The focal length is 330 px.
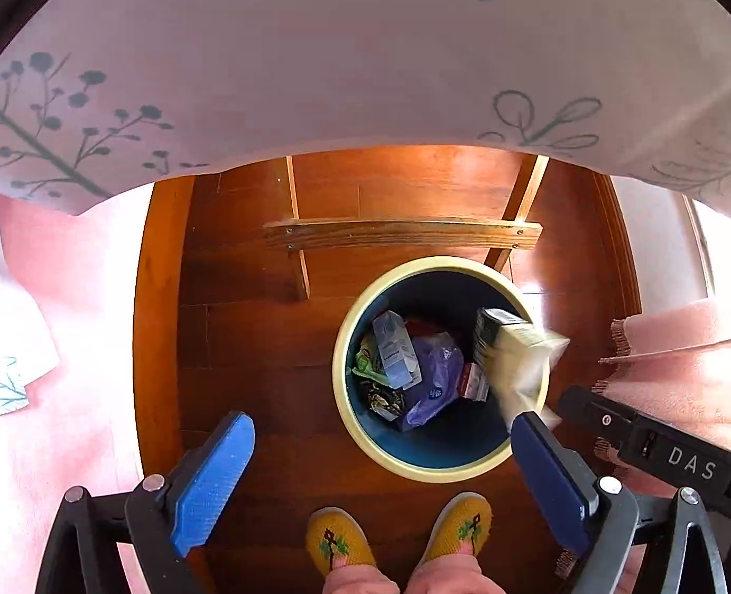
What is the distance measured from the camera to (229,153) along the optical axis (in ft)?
0.255

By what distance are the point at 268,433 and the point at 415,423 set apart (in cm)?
27.0

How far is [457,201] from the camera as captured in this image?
63.8 centimetres

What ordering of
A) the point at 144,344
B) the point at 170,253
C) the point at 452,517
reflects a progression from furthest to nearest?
the point at 452,517, the point at 170,253, the point at 144,344

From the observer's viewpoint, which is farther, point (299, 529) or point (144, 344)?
point (299, 529)

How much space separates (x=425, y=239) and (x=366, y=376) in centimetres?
20.9

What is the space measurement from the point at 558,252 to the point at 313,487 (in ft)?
2.292

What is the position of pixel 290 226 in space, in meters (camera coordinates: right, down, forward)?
(-0.100, -0.095, 0.424)

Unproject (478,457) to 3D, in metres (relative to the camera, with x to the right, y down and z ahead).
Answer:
(0.125, 0.176, 0.313)

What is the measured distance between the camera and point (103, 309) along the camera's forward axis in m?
0.225

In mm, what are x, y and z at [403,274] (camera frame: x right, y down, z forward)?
(38, -23, 328)

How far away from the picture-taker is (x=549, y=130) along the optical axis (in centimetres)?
6.8

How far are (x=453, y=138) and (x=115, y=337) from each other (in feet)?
1.056

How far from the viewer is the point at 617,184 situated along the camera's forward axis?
597 mm

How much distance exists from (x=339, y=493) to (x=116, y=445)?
408 millimetres

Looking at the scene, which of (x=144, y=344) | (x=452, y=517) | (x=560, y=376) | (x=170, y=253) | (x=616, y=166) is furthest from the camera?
(x=560, y=376)

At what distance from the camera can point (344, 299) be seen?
577 millimetres

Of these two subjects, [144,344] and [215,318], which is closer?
[144,344]

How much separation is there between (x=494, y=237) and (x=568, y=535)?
1.485 ft

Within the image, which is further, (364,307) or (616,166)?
(364,307)

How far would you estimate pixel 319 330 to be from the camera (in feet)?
1.847

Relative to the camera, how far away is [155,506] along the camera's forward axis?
0.175ft

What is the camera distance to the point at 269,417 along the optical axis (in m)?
0.526
